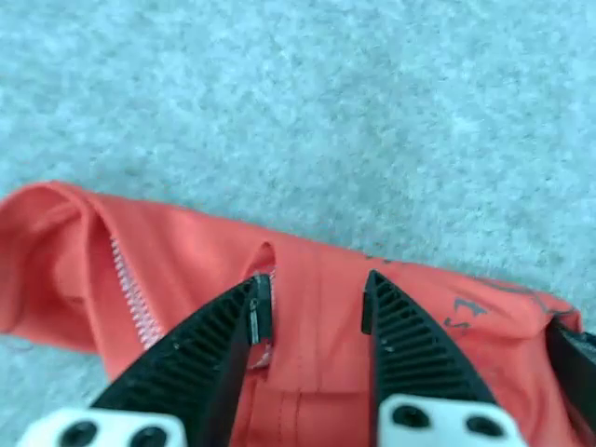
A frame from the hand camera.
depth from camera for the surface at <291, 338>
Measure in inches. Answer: 5 in
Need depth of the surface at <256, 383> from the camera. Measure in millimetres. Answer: 138 mm
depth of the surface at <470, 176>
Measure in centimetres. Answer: 19 cm
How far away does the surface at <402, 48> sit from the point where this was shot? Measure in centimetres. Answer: 19 cm
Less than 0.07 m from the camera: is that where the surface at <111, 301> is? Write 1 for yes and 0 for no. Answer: 0
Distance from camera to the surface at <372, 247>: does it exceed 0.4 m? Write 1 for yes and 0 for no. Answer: 0
